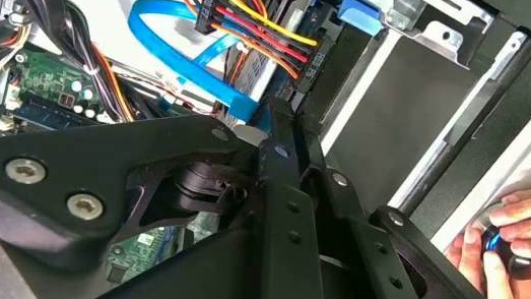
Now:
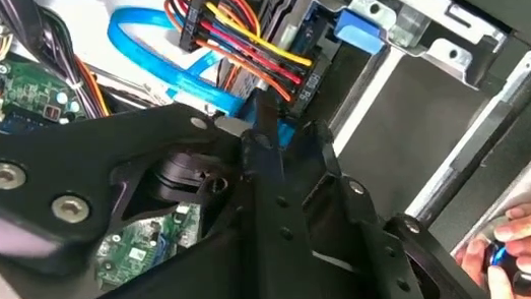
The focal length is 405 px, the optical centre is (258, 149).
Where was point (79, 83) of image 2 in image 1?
[96, 70]
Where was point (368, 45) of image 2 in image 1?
[368, 26]
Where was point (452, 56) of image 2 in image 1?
[445, 37]
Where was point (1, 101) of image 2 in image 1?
[18, 89]
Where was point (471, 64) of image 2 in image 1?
[462, 45]
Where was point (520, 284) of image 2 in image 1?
[516, 268]
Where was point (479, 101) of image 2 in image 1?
[470, 79]
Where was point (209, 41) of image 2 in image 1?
[223, 24]
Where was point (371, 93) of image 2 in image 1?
[371, 72]
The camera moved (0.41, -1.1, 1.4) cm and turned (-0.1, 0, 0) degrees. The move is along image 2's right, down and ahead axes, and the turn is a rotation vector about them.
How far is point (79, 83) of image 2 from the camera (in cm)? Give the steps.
Match in image 1: (96, 70)
Lens distortion: small
Without the rotation = (96, 70) rotated by (0.1, 0, 0) degrees = (96, 69)
Shift in x = 96 − 79 = 17 px
Pixels from centre = 96 − 258 = -162 px
Depth = (focal length × move right − pixels from centre × move ahead) / shift = (405 × 0.41 − (-162) × 1.4) / 17 = (166.05 − (-226.8)) / 17 = 392.85 / 17 = 23.1 cm
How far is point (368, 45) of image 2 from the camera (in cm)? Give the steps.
Match in image 1: (368, 26)
Lens distortion: small
Without the rotation = (368, 26) rotated by (0.1, 0, 0) degrees = (368, 25)
Shift in y = 25 − 45 = -20 px
Pixels from centre = 25 − 149 = -124 px
Depth = (focal length × move down − pixels from centre × move ahead) / shift = (405 × (-1.1) − (-124) × 1.4) / (-20) = (-445.5 − (-173.6)) / (-20) = -271.9 / (-20) = 13.6 cm
